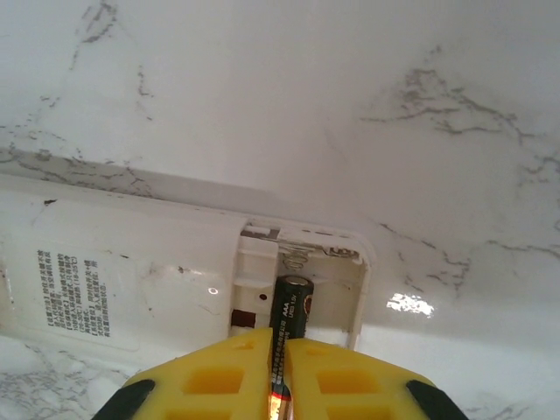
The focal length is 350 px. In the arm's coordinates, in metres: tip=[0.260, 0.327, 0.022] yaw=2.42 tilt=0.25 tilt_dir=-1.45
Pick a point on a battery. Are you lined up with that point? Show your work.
Battery: pixel (292, 289)
Going straight down, the gripper lands at: (291, 316)
Error right in the image ~ 0.002 m
Error up in the image ~ 0.015 m
Image right, in the arm's axes = (cos(yaw), sin(yaw)) = (cos(2.42), sin(2.42)) = (-0.751, 0.661)
Image up, in the arm's axes = (-sin(yaw), cos(yaw)) = (-0.661, -0.751)
Move = error right * image right + error up * image up = 0.002 * (-0.751, 0.661) + 0.015 * (-0.661, -0.751) = (-0.011, -0.010) m
Target = tip + move = (0.260, 0.327) + (-0.011, -0.010) = (0.249, 0.317) m
Distance to move = sqrt((-0.011)**2 + (-0.010)**2) = 0.015 m
Lined up (within 0.02 m)? 0.015 < 0.02, so yes
